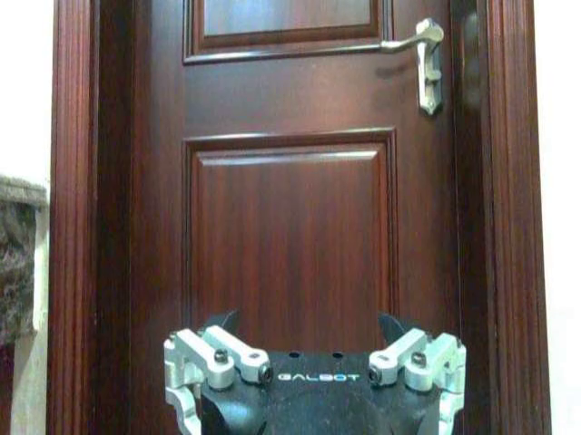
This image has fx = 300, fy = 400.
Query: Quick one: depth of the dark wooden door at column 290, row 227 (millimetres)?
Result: Around 602 mm.
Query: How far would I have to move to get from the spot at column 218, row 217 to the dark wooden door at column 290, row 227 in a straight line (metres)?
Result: ~0.152 m
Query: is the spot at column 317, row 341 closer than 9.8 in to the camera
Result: No
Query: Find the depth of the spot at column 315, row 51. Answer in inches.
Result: Depth: 24.1 in.
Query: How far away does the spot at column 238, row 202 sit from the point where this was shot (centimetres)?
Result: 61.3 cm or so.
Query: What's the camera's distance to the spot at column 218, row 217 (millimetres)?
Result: It's about 614 mm away.
